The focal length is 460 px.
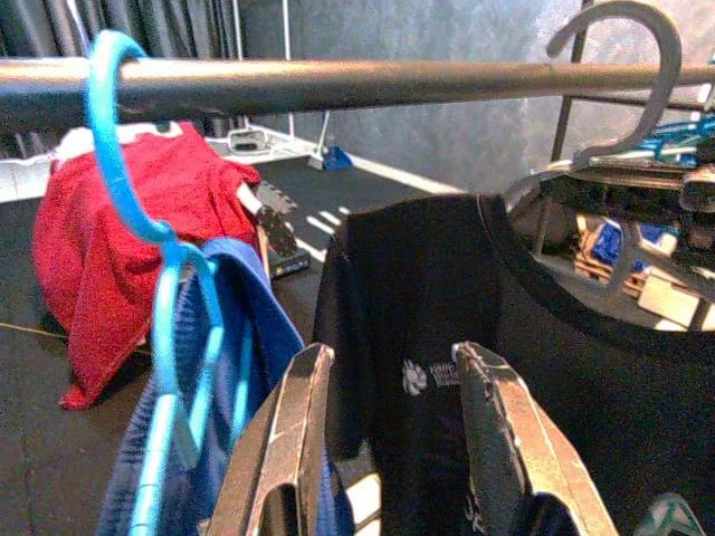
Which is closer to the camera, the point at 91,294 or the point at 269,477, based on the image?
the point at 269,477

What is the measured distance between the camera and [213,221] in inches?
47.88

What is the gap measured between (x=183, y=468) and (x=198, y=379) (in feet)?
0.131

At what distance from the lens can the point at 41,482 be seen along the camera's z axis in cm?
96.2

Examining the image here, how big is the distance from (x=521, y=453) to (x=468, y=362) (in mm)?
29

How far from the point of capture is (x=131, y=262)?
1.097m

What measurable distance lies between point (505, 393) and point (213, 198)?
1257mm

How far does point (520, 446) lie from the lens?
7.6 centimetres

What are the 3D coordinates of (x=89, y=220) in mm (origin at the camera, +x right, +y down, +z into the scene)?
(-689, -119, 1149)

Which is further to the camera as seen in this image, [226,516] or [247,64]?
[247,64]

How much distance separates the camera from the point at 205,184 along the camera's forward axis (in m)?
1.279

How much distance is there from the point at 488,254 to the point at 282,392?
22.3 cm

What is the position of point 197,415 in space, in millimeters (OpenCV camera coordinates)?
(-61, 55, 168)

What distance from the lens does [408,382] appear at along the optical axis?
363mm

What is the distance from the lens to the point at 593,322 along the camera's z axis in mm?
253

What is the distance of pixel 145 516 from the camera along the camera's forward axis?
122 mm

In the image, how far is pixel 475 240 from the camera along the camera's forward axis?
0.954ft

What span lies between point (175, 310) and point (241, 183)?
1.157 meters

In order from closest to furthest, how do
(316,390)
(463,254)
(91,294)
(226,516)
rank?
(226,516), (316,390), (463,254), (91,294)

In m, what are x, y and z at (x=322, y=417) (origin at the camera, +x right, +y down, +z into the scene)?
(-0.008, 0.030, 0.090)

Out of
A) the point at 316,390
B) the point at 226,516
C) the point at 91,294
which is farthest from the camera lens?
the point at 91,294

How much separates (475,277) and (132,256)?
1.017m

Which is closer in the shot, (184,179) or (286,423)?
(286,423)
